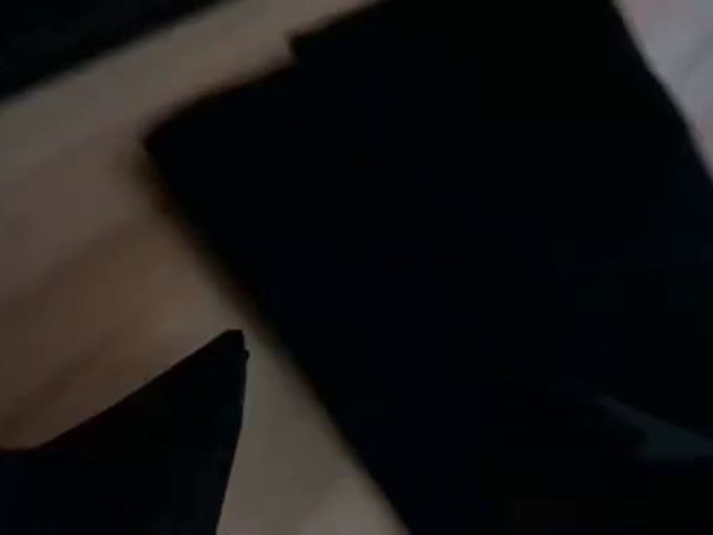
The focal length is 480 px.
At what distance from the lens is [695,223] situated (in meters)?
0.241

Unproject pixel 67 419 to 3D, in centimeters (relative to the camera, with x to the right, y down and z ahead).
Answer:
(-7.0, 3.7, 10.9)

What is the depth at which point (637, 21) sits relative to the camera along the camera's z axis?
0.272 meters

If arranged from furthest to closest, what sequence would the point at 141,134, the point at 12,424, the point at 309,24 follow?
the point at 309,24 > the point at 141,134 > the point at 12,424

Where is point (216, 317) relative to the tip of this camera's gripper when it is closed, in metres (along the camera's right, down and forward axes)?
(-0.040, -0.006, 0.021)

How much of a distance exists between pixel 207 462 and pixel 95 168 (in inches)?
3.49

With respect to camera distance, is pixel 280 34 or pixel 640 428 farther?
pixel 280 34

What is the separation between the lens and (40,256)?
0.113 meters

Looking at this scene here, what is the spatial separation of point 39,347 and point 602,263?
8.03 inches

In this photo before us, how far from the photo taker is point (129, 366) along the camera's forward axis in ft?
0.388

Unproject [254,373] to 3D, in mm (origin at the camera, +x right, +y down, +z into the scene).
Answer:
(-29, 30, 133)

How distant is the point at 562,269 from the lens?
19.6 cm

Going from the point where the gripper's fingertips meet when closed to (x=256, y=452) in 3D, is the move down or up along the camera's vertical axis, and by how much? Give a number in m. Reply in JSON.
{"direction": "down", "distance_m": 0.030}

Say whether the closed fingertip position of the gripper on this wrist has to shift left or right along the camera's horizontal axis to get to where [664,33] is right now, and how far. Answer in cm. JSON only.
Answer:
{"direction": "right", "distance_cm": 17.0}

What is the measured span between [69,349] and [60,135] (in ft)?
0.185

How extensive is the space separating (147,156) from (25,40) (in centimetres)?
4.0

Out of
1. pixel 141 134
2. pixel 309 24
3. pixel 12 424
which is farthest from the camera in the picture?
pixel 309 24

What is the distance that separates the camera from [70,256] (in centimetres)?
11.7

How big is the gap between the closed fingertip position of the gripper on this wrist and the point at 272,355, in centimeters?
3.7

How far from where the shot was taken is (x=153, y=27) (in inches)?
5.48

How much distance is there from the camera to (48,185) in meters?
0.117

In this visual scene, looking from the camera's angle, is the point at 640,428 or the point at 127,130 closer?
the point at 640,428

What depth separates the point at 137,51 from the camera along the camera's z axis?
0.135 meters

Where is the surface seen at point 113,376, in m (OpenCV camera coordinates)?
(-0.061, 0.028, 0.116)

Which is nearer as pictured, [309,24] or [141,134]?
[141,134]

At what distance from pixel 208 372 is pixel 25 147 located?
3.37 inches

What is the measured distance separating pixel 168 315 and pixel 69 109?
2.44 inches
